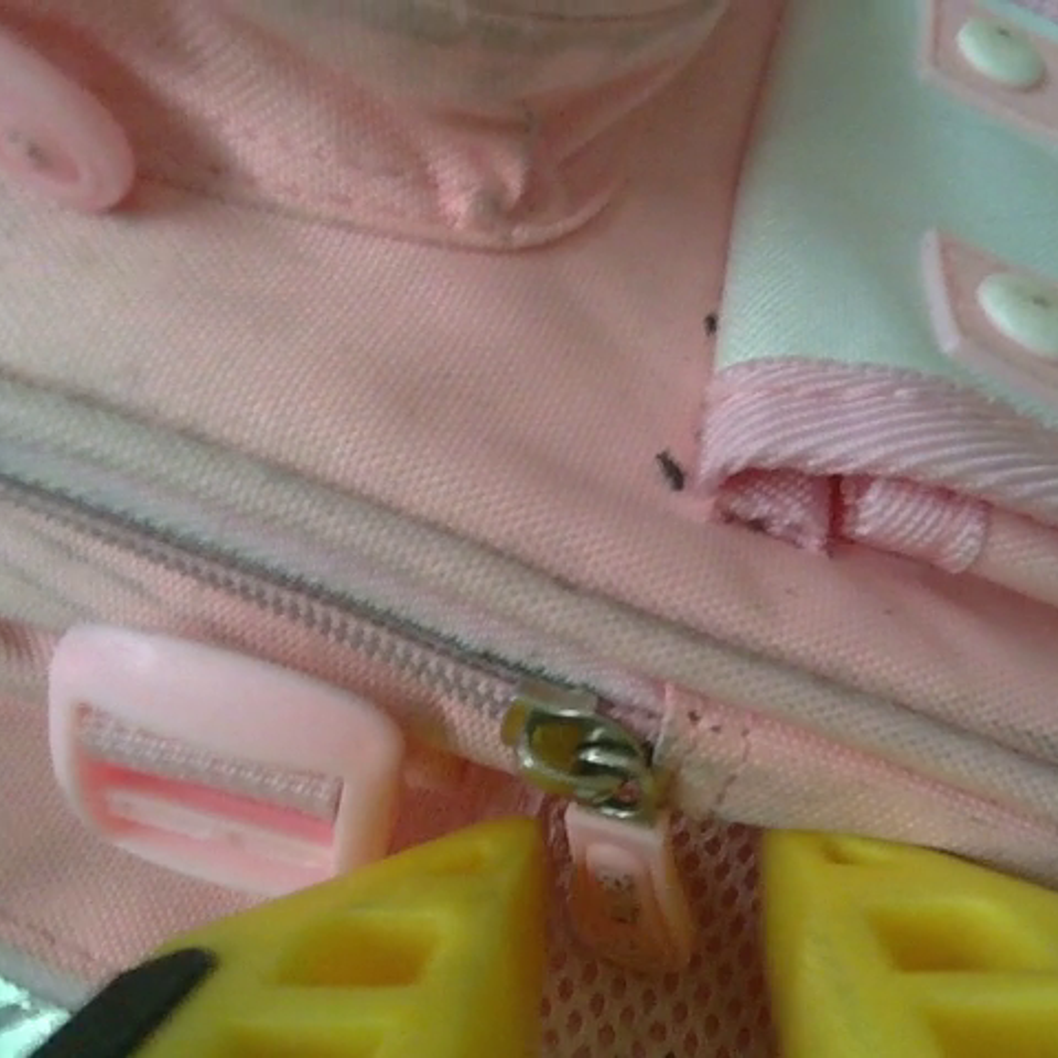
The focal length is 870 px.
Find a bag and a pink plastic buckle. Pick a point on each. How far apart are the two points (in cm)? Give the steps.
Bag: pixel (715, 285), depth ≈ 9.1 cm
Pink plastic buckle: pixel (221, 710), depth ≈ 7.5 cm
Difference across the image ≈ 6.1 cm
Depth difference = 9.1 − 7.5 = 1.6 cm
Straight-line distance = √(difference across the image² + depth difference²) = √(6.1² + 1.6²) = 6.3 cm
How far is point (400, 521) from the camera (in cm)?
7.3
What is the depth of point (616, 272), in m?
0.087
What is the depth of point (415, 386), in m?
0.077
